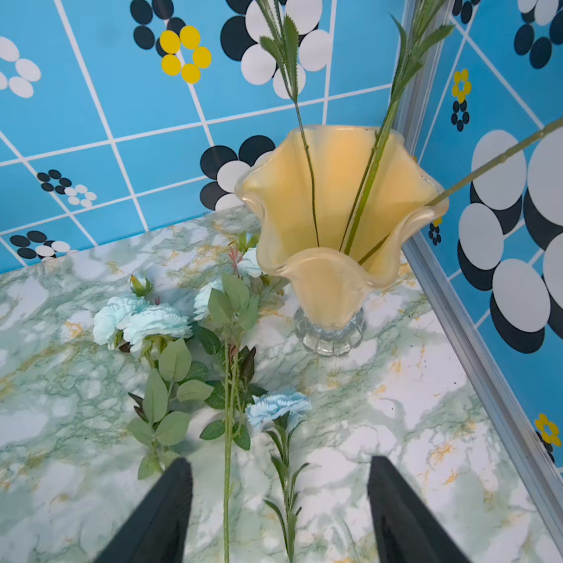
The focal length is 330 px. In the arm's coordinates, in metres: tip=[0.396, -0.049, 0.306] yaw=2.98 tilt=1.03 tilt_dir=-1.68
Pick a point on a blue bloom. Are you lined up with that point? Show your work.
Blue bloom: pixel (280, 403)
Spot straight below the gripper: (295, 500)
Offset right in the image ≈ -0.012 m
Offset up in the image ≈ 0.077 m
Image right, in the arm's axes = (cos(yaw), sin(yaw)) = (cos(2.98), sin(2.98)) = (-0.987, 0.161)
Image up, in the arm's axes = (-sin(yaw), cos(yaw)) = (-0.161, -0.987)
Move = offset right × image right + offset up × image up = -0.012 × (-0.987, 0.161) + 0.077 × (-0.161, -0.987) = (-0.001, -0.078) m
New position = tip + move = (0.396, -0.049) + (-0.001, -0.078) = (0.395, -0.127) m
Length of the move = √((-0.001)² + (-0.078)²) = 0.078 m
Lined up (within 0.02 m)? 0.078 ≥ 0.02, so no
